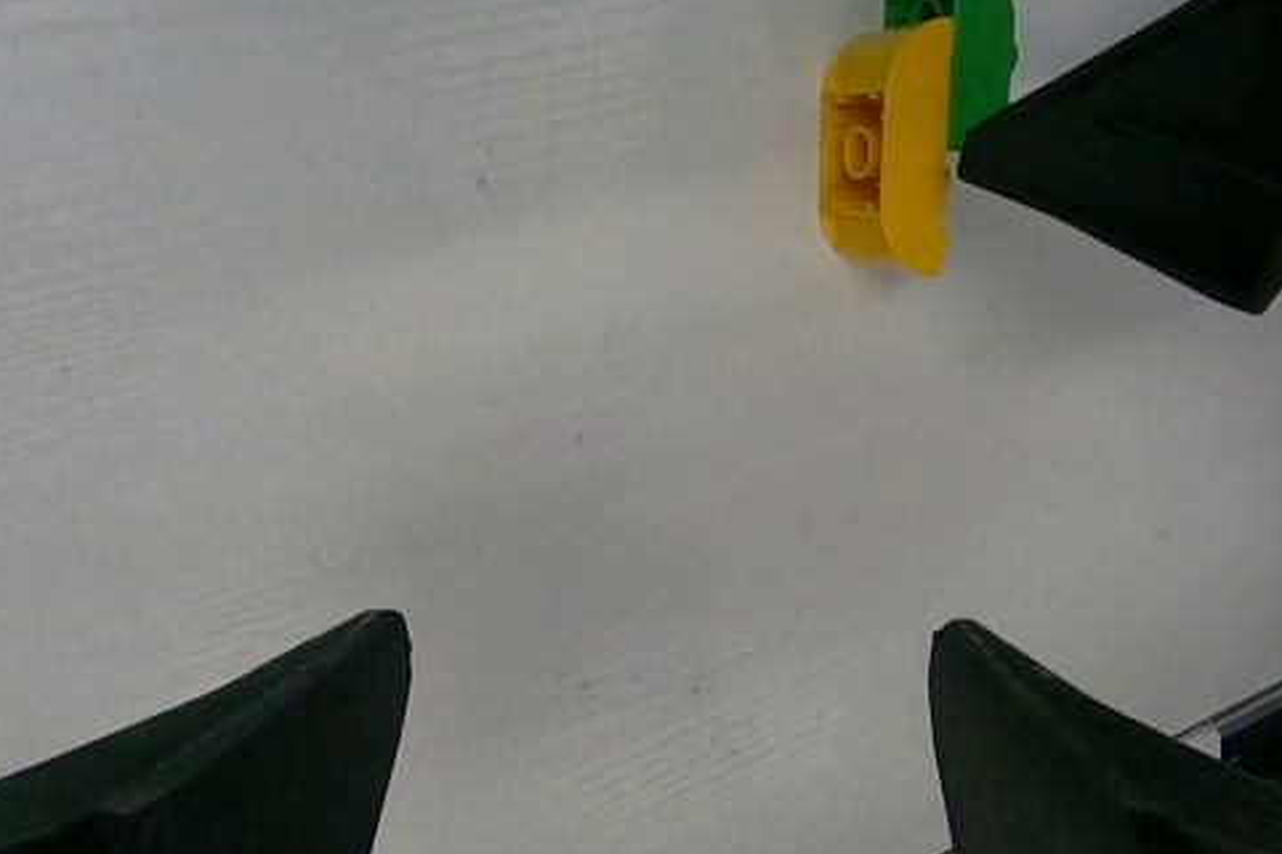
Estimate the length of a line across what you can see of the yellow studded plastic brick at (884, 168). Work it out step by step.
Real span ≈ 5.7 cm
Endpoints: (881, 263), (889, 29)
Span in the image = √((889 − 881)² + (263 − 29)²) = 234 px
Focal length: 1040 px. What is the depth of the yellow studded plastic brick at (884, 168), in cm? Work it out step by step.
Depth = focal length × real span ÷ span in the image = 1040 × 5.7 ÷ 234 = 25.3 cm
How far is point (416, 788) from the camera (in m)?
0.29
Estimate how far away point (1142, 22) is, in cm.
31.7
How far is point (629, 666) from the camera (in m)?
0.30
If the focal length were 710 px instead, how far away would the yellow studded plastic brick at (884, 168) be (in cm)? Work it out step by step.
Depth = focal length × real span ÷ span in the image = 710 × 5.7 ÷ 234 = 17.3 cm
